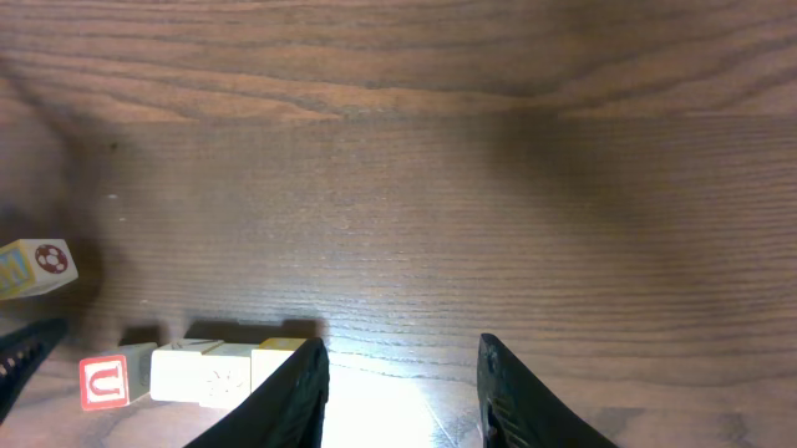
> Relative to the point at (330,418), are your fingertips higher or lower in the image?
higher
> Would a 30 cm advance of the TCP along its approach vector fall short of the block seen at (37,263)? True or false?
false
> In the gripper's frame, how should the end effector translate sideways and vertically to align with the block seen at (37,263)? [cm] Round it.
left 23 cm, then down 6 cm
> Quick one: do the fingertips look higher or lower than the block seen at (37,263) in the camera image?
lower
